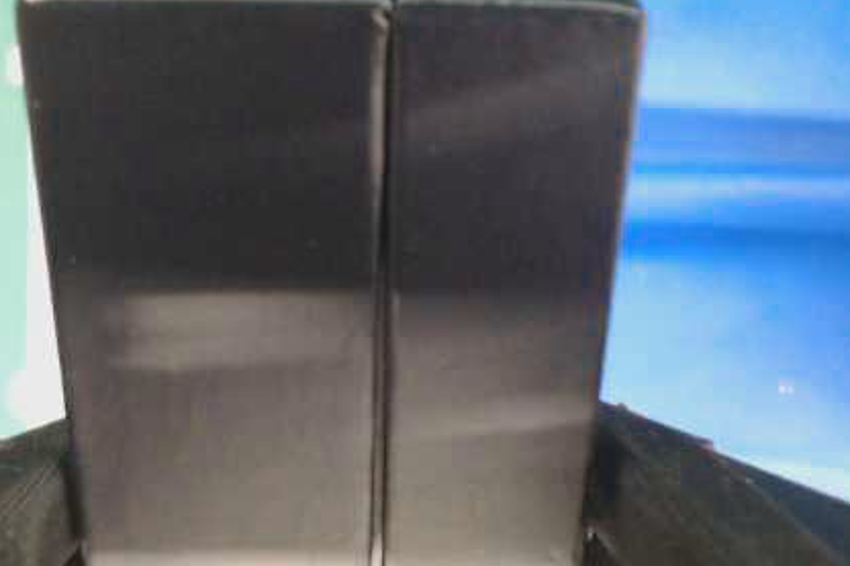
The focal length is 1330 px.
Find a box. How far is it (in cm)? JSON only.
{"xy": [332, 287], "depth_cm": 11.7}
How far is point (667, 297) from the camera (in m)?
0.40
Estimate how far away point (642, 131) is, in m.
0.38
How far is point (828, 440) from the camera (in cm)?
40.0
